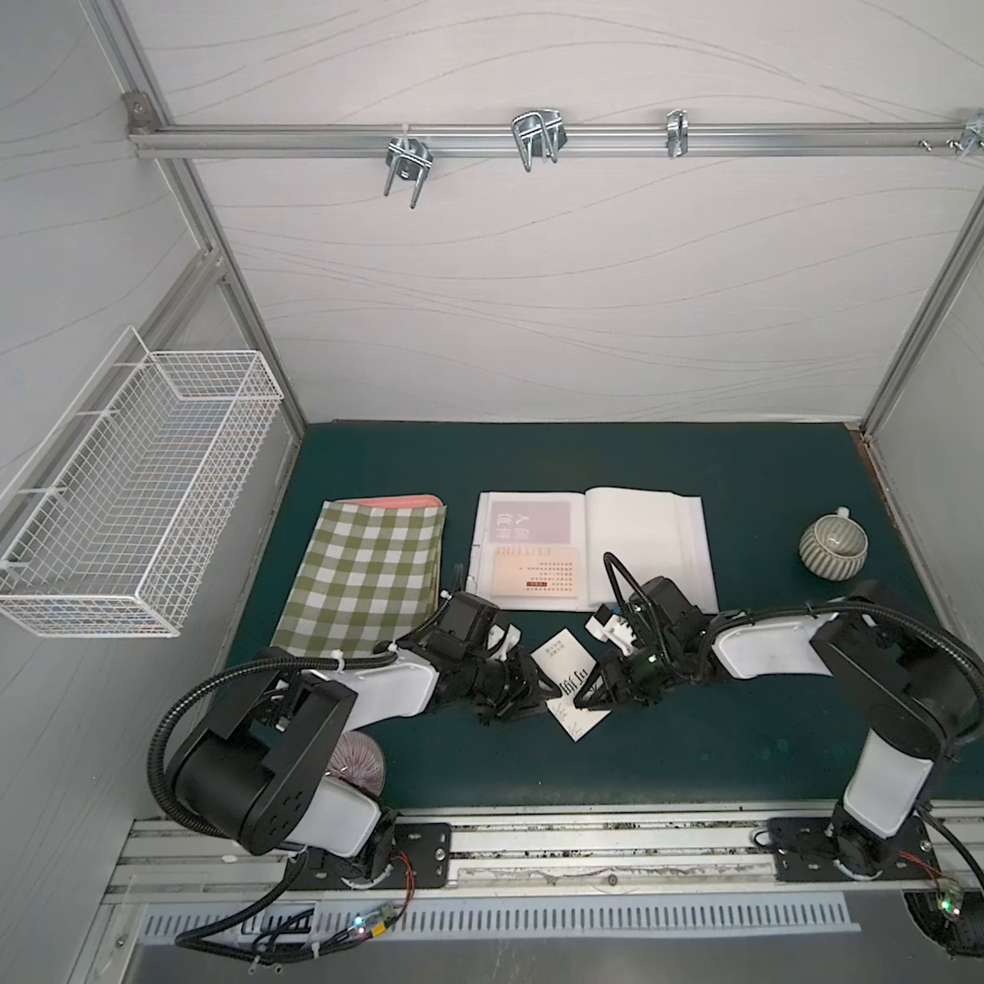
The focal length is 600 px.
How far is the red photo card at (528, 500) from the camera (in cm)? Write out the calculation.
Endpoints: (489, 501), (568, 500)
Real size ~ 14.6 cm
Apparent size = sqrt((568 - 489)**2 + (501 - 500)**2) = 79 px
Distance from the camera = focal length * real size / apparent size = 600 * 14.6 / 79 = 110.9 cm
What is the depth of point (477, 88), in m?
0.790
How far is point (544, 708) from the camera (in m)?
0.873
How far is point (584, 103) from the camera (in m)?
0.807
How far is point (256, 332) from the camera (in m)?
1.053
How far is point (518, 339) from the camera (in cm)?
110.1
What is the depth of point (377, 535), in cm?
106.1
